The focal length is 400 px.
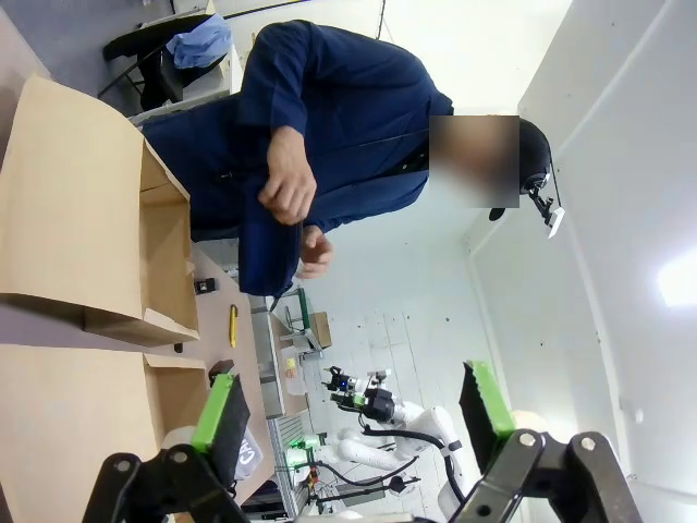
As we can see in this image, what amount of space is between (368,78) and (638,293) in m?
1.951

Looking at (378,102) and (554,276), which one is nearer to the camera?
(378,102)

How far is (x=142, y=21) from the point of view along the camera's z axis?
6.714ft

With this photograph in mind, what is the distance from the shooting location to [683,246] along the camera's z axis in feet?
4.607

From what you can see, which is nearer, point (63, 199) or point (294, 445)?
point (63, 199)

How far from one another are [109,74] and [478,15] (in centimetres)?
219.9

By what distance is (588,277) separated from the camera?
85.19 inches

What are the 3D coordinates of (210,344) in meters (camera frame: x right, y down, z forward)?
(-0.302, 0.170, 0.823)

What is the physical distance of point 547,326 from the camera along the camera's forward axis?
2.628 metres

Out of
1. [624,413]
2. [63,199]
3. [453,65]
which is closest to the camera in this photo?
[63,199]

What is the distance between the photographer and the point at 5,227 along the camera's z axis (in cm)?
23.4

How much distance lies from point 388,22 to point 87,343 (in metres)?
2.465

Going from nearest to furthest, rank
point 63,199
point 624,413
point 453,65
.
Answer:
1. point 63,199
2. point 624,413
3. point 453,65

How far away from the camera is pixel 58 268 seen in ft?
0.930

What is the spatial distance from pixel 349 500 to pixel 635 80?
3222 millimetres

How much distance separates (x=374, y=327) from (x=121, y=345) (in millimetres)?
3062

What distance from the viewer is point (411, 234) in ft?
12.435

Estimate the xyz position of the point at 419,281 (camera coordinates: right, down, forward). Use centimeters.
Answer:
(65.9, 13.1, 360.0)

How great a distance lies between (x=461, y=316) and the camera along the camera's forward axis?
135.18 inches

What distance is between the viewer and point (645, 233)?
167.1cm

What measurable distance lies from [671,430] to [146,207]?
2386 mm

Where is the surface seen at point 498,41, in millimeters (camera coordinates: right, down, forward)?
(1003, -1505, 2215)

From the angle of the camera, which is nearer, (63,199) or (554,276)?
(63,199)
